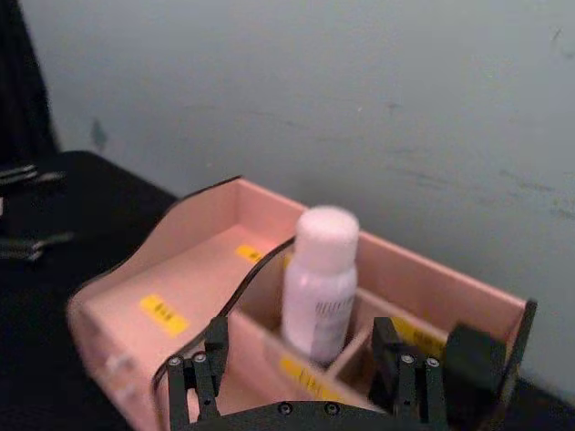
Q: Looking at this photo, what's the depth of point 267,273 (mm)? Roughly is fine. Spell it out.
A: Two hundred seventy-five millimetres.
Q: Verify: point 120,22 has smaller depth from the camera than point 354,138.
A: No.
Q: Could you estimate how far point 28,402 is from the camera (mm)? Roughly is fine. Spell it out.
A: Two hundred ninety-three millimetres.
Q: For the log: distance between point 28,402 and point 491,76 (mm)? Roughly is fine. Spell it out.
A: Four hundred fifty-eight millimetres.
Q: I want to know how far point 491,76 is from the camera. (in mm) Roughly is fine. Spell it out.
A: Two hundred eighty millimetres.
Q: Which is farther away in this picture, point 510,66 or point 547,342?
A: Point 547,342.
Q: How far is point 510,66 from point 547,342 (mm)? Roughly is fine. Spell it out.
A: Two hundred forty-seven millimetres.
